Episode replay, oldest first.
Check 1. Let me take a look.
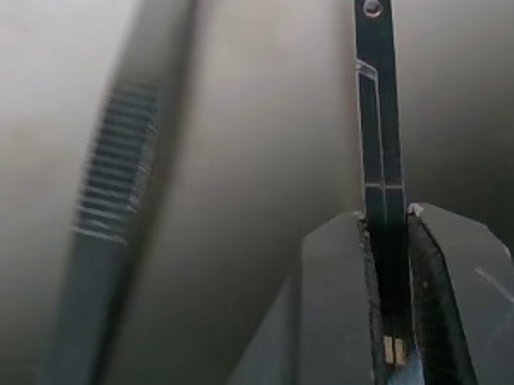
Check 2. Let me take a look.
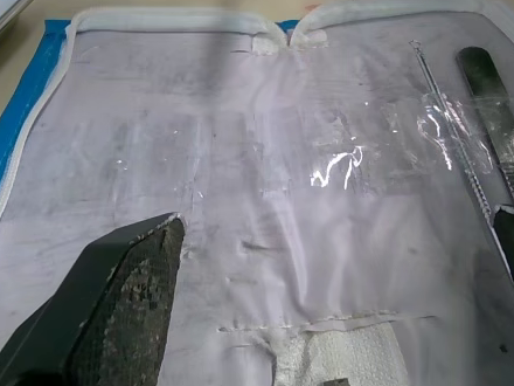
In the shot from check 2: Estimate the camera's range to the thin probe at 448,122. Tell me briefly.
It's roughly 126 mm from the lens.
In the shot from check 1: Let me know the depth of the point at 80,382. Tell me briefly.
Around 111 mm.
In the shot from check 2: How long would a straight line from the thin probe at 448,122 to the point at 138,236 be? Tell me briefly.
Around 90 mm, point to point.
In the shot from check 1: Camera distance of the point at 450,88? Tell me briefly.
126 mm or so.
